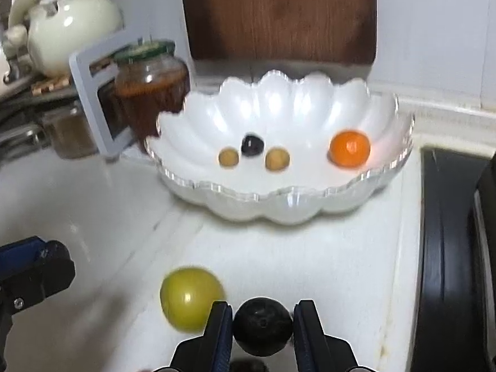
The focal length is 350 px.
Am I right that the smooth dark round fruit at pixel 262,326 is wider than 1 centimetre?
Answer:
yes
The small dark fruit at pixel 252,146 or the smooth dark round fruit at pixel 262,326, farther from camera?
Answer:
the small dark fruit
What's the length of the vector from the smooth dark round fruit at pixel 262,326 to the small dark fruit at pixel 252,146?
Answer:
~12 inches
